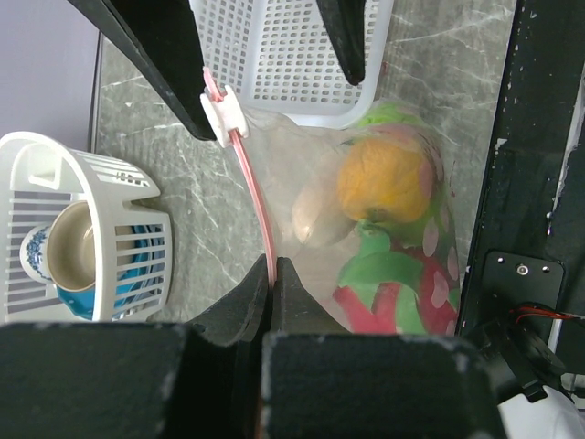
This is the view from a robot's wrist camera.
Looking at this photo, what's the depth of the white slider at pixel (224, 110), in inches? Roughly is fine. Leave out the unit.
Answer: 4
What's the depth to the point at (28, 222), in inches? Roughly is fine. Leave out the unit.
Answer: 26
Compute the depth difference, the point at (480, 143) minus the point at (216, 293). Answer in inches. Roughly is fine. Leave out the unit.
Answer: -8
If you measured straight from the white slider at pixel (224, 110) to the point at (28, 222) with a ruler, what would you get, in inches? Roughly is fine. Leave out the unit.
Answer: 29
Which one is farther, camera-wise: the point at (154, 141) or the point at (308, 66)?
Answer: point at (154, 141)
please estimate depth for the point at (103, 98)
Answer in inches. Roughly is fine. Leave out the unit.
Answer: 28
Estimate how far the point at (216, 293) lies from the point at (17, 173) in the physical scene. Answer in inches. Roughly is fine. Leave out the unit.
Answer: 17
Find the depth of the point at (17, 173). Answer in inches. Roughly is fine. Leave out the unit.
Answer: 25
